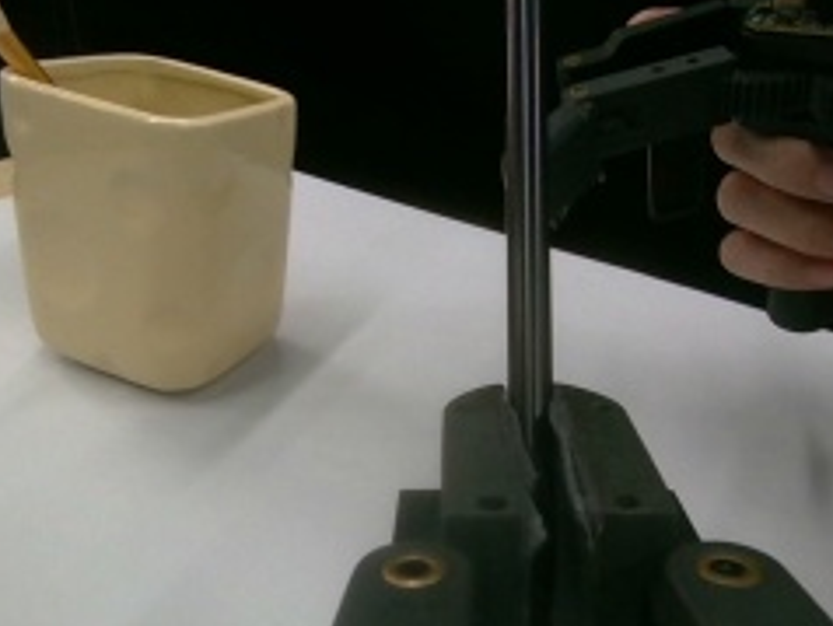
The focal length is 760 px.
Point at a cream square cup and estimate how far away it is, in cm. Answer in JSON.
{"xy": [152, 138], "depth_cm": 24.1}
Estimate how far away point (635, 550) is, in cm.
7.4
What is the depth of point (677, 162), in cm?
24.1
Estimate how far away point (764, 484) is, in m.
0.33
